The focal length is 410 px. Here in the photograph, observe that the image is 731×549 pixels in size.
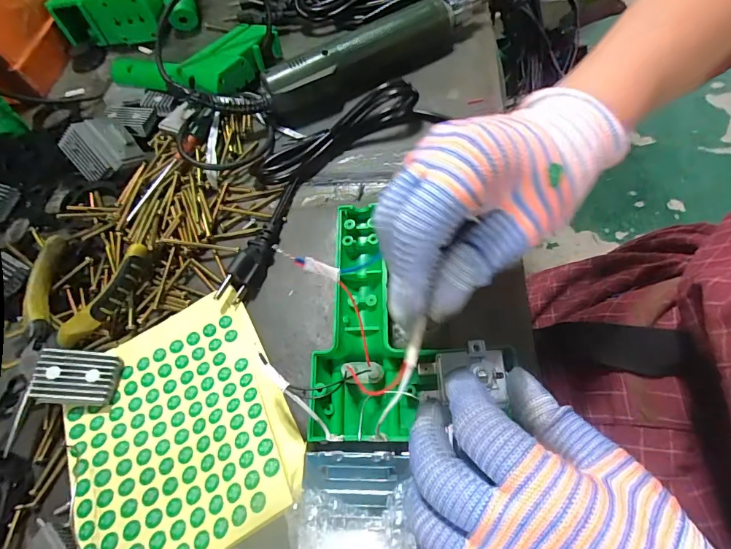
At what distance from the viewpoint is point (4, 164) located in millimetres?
395

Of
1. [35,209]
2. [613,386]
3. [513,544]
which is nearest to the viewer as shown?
[513,544]

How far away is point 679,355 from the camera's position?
253mm

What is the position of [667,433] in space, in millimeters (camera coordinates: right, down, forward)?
(188, 99, 256)

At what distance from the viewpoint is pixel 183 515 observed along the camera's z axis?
22.5 centimetres

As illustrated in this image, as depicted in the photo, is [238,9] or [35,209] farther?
[238,9]

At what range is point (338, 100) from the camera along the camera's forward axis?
383 mm

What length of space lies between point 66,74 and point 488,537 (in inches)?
23.58

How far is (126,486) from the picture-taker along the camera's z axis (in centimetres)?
24.0

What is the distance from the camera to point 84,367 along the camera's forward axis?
26.7cm

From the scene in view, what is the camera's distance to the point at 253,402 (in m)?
0.249

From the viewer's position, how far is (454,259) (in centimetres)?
18.3

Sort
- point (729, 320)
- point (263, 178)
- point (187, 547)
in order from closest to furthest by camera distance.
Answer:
point (729, 320)
point (187, 547)
point (263, 178)

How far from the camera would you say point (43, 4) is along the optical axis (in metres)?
0.458

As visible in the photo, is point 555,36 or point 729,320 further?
point 555,36

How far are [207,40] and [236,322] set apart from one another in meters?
0.378

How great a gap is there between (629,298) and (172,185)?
0.382 meters

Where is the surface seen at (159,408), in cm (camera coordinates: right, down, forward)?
(-13.2, 8.6, 26.4)

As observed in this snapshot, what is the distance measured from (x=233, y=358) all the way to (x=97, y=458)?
3.79 inches

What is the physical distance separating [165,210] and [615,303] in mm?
366

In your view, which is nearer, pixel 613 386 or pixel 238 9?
pixel 613 386

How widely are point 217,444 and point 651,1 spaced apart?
14.36 inches

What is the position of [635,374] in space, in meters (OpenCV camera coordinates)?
(0.179, 0.066, 0.272)
